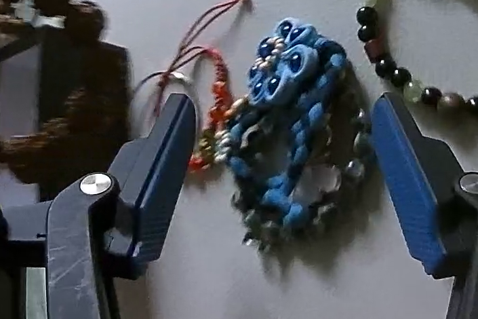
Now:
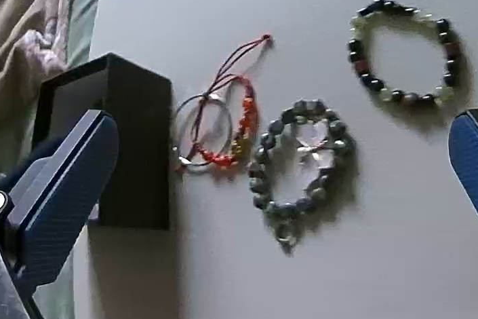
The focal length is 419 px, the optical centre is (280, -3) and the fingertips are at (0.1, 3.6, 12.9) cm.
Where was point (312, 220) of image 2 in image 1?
[307, 252]
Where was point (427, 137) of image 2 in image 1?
[471, 159]
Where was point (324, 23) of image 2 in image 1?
out of view
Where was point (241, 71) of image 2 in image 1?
[211, 43]
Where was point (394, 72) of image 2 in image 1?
[425, 60]
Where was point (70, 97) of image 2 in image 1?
[16, 72]
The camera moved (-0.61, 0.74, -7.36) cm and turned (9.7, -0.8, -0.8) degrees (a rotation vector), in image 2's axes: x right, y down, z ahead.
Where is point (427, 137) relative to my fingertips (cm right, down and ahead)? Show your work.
Match in image 1: (471, 159)
Lens distortion: significant, but it mostly cancels in the depth
Corrected for the turn = (471, 159) rotated by (-9.7, 0.8, 0.8) degrees = (492, 252)
Disparity in y = 252 − 137 = 115 px
Pixels from centre = 252 − (-3) = 255 px
Depth = (focal length × move down − pixels from centre × move ahead) ÷ disparity = (419 × 0.74 − 255 × (-7.36)) ÷ 115 = (310.06 − (-1876.8)) ÷ 115 = 2186.86 ÷ 115 = 19.0 cm
Right of the camera ≈ 7.3 cm
Down from the camera ≈ 6.9 cm
Offset = (right, down, depth) − fingertips = (7.3, 6.9, 19.0) − (0.1, 3.6, 12.9) = (7.2, 3.3, 6.1) cm
Is that point where the fingertips would close? no
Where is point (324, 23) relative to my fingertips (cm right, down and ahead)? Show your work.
Match in image 1: out of view, so can't triangulate
Estimated depth ≈ 24.9 cm
Right of the camera = (x − centre x) × depth ÷ focal length = (324 − 280) × 24.9 ÷ 419 = 2.6 cm
Down from the camera = (y − centre y) × depth ÷ focal length = (23 − (-3)) × 24.9 ÷ 419 = 1.5 cm
Offset = (right, down, depth) − fingertips = (2.6, 1.5, 24.9) − (0.1, 3.6, 12.9) = (2.5, -2.1, 12.0) cm
Is that point where the fingertips would close? no
